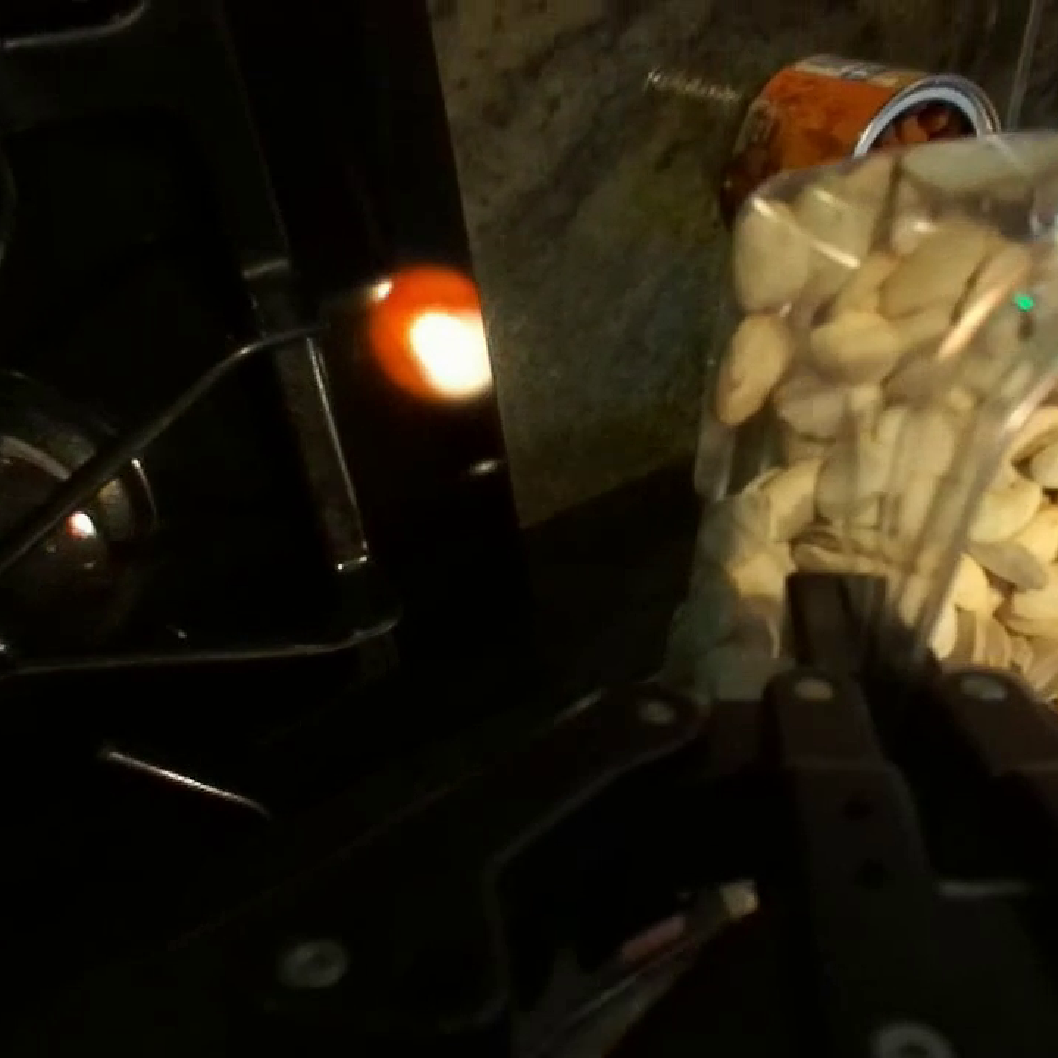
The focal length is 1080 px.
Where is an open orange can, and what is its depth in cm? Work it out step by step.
Pixel: (808, 125)
Opposite edges: (732, 153), (957, 75)
Apparent size = √((957 - 732)² + (153 - 75)²) = 238 px
Physical size ≈ 8.6 cm
Distance from the camera = focal length · physical size / apparent size = 1080 · 8.6 / 238 = 39.0 cm
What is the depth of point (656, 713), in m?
0.118
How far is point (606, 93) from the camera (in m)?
0.372
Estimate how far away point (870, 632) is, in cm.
14.8
